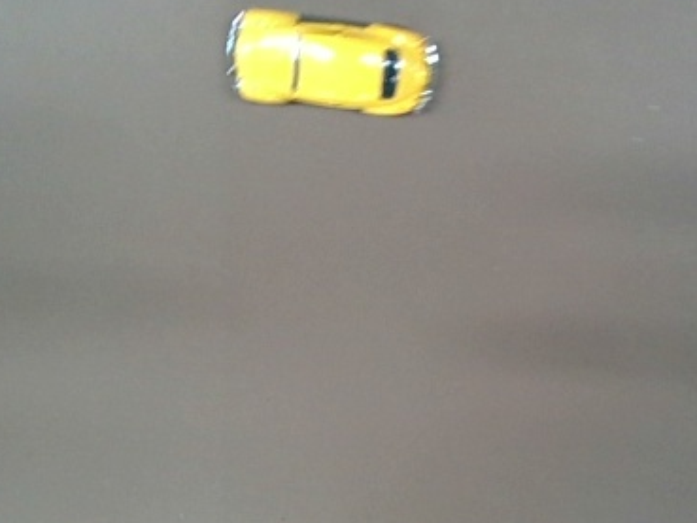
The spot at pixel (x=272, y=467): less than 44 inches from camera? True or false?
true
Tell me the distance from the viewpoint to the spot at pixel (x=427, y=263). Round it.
18 inches
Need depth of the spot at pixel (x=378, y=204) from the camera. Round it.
17 inches
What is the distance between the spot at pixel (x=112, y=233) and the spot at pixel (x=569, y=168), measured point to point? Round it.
11 inches
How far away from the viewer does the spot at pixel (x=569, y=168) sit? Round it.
16 inches
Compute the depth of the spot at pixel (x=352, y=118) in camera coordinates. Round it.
17 inches
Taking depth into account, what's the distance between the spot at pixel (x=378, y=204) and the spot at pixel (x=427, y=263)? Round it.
2 inches
